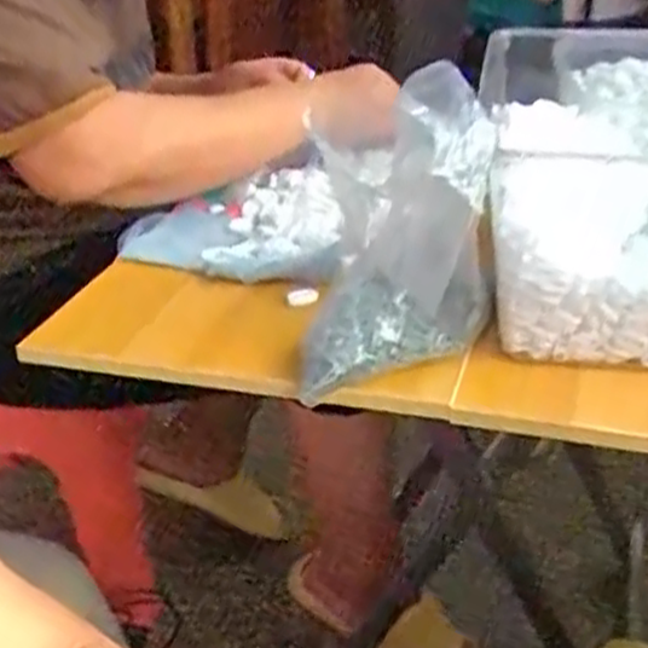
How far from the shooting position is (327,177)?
761 millimetres

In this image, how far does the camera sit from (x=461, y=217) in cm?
46.5

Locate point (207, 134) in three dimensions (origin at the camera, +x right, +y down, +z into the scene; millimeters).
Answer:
(-105, -170, 805)

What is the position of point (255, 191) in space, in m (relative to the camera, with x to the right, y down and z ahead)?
(-0.060, -0.116, 0.781)

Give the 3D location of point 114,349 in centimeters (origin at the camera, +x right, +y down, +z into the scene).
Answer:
(-17.0, 2.1, 72.1)

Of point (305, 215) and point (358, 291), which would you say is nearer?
point (358, 291)

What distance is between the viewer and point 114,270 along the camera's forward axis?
0.714m

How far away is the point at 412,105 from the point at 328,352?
0.153 meters

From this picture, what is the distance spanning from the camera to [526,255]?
0.505 m

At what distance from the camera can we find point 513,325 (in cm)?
53.6

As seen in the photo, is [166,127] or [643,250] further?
[166,127]

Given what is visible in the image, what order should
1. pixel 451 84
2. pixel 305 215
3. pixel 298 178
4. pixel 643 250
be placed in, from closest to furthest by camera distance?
pixel 451 84, pixel 643 250, pixel 305 215, pixel 298 178

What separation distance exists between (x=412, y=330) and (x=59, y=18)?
0.411 meters

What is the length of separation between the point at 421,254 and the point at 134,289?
28.3 cm

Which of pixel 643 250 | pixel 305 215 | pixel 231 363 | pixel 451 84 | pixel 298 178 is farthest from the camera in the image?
pixel 298 178

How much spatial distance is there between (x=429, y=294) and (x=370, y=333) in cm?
4.3

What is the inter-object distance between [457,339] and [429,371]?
0.095 ft

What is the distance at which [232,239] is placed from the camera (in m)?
0.735

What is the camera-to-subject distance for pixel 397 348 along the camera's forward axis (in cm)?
53.2

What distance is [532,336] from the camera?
1.758 ft

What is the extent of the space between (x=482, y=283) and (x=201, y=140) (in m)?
0.377

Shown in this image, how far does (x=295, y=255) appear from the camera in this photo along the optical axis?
2.207 feet
